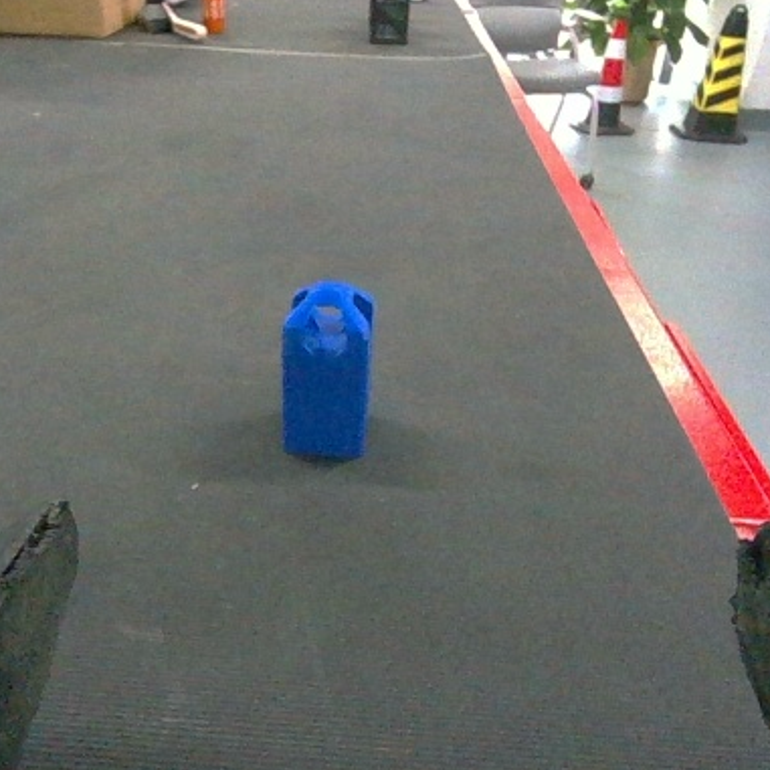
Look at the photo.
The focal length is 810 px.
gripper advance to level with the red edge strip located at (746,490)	27.1 centimeters
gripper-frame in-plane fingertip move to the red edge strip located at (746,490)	Right: 21.2 centimeters, down: 21.5 centimeters
